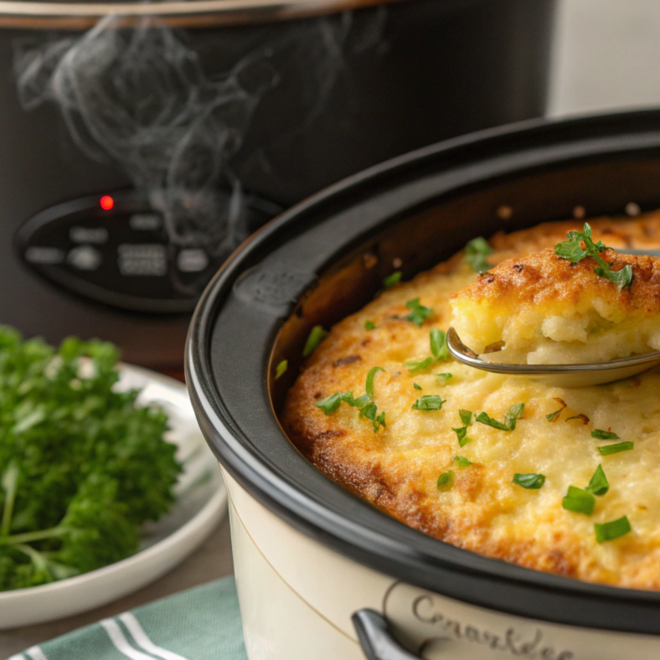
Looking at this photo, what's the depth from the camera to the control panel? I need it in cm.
84.2 cm
